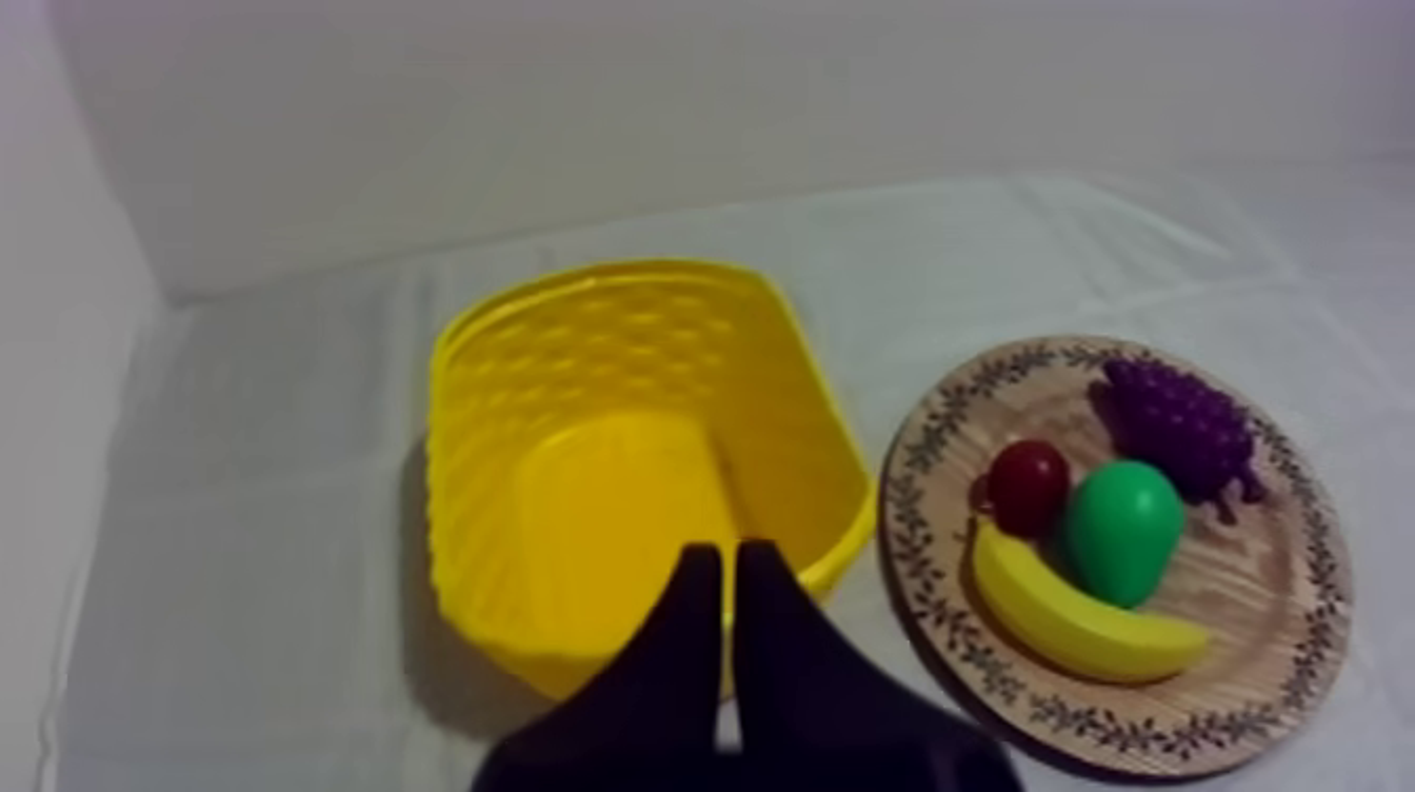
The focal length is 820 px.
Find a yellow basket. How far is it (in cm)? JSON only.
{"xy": [636, 428], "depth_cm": 51.5}
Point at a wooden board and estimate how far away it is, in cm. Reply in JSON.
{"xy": [1260, 569], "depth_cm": 42.1}
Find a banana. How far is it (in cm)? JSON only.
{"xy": [1112, 645], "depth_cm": 36.3}
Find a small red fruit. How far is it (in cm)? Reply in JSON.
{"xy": [1028, 474], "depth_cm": 43.1}
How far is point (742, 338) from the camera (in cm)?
47.2
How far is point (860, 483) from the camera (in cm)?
35.1
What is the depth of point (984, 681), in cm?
38.3
